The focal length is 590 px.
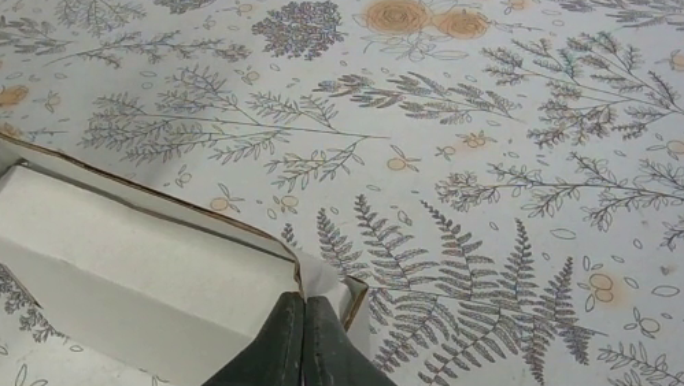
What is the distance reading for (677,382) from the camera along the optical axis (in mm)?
218

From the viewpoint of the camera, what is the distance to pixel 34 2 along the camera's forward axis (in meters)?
0.41

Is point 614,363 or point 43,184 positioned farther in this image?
point 614,363

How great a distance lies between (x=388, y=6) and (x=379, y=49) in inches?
1.82

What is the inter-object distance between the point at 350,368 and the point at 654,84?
0.30 m

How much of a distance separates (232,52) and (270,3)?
2.20 inches

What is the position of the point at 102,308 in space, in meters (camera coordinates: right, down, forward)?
(-0.078, 0.037, 0.186)

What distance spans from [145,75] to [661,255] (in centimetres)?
28.6

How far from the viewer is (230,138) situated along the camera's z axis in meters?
0.31

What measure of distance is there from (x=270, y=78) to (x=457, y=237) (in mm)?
149

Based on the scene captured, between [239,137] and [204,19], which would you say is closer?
[239,137]

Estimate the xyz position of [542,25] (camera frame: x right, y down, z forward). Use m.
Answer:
(0.118, -0.099, 0.367)

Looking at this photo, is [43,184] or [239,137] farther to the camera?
[239,137]

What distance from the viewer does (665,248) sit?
25.8 cm

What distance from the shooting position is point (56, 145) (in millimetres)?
315

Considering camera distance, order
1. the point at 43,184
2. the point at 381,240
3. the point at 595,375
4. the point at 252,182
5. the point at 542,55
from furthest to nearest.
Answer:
the point at 542,55
the point at 252,182
the point at 381,240
the point at 595,375
the point at 43,184

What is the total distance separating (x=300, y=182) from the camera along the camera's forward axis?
291mm

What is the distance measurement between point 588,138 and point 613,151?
0.52 inches

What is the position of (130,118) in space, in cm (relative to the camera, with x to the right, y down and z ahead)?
(-11.8, -4.2, 32.8)

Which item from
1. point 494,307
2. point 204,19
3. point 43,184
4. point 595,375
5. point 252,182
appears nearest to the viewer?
point 43,184

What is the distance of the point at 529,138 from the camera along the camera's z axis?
30.5 cm

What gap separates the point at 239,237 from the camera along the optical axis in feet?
0.54

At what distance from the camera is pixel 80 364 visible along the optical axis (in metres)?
0.23
